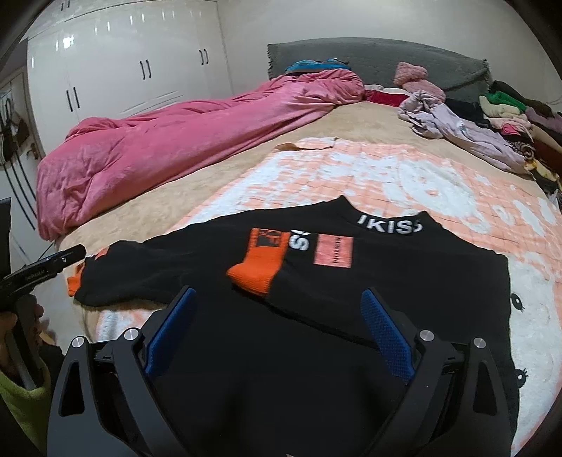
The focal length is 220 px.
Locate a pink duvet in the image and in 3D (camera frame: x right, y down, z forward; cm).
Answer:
[175,140], at (-30.1, -26.2, 53.2)

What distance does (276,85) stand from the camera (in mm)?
1204

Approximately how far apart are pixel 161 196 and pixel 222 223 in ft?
0.89

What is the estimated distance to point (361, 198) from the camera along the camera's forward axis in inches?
13.23

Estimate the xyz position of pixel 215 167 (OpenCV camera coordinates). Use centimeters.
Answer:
(-17.4, -17.2, 54.9)

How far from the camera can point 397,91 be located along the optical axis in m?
1.15

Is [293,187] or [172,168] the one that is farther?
[172,168]

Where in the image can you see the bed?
(218, 183)

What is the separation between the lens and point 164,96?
165.3 centimetres

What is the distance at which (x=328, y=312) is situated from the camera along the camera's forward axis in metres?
0.18

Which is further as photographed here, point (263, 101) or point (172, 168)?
point (263, 101)

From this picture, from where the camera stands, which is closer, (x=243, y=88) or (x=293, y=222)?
(x=293, y=222)

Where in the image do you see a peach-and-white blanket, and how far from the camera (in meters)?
[403, 175], 0.385 meters

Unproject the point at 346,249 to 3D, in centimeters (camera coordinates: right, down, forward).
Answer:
(7.8, 2.1, 24.3)

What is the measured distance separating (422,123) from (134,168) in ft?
3.23

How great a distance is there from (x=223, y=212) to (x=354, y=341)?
27.9 centimetres

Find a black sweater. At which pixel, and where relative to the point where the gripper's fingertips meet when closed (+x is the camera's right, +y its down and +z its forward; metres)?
[351, 299], offset (0.069, 0.030, 0.066)

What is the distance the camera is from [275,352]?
166mm

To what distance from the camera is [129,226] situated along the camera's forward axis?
379 mm

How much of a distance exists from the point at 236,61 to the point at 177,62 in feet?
2.69

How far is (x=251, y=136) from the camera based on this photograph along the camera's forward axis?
2.098 ft
